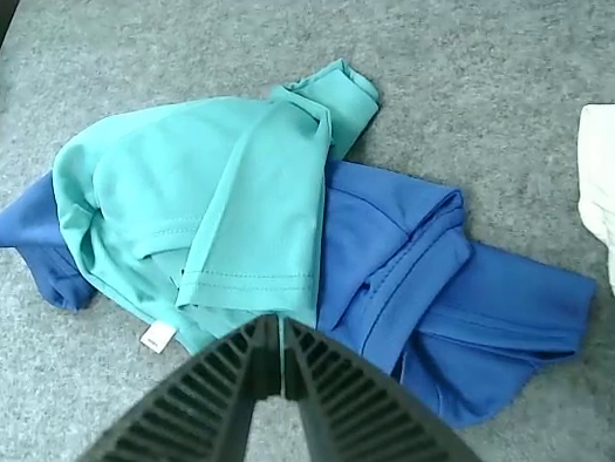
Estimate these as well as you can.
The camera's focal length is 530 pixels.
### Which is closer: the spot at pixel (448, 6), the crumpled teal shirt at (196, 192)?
Comparing the spot at pixel (448, 6) and the crumpled teal shirt at (196, 192), the smaller distance from the camera belongs to the crumpled teal shirt at (196, 192).

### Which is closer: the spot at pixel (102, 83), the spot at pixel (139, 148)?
Comparing the spot at pixel (102, 83) and the spot at pixel (139, 148), the smaller distance from the camera belongs to the spot at pixel (139, 148).

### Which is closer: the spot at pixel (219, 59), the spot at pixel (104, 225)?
Comparing the spot at pixel (219, 59) and the spot at pixel (104, 225), the smaller distance from the camera belongs to the spot at pixel (104, 225).

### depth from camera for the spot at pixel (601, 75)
In this image, the depth of the spot at pixel (601, 75) is roughly 28.5 centimeters.

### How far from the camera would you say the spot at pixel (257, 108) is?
Looking through the camera, the spot at pixel (257, 108) is about 30.9 centimeters away.

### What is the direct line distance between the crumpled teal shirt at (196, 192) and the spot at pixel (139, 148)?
The straight-line distance between the crumpled teal shirt at (196, 192) and the spot at pixel (139, 148) is 4.6 centimeters.

